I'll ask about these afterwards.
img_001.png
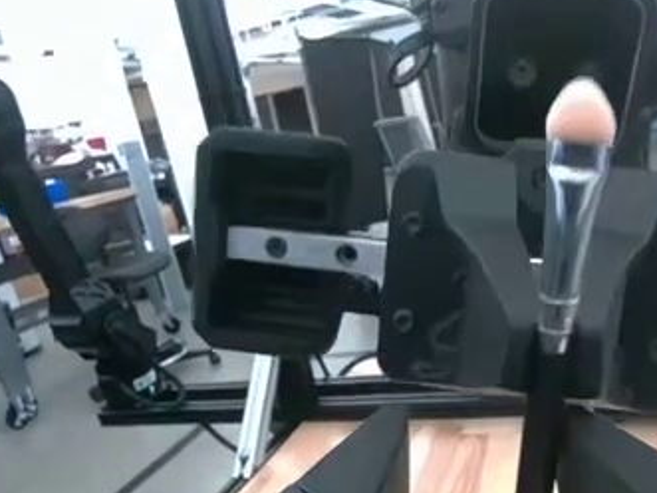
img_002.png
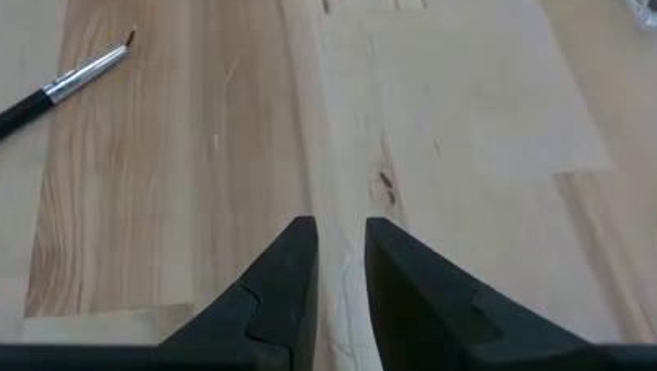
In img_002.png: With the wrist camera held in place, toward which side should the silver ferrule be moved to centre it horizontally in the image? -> Right.
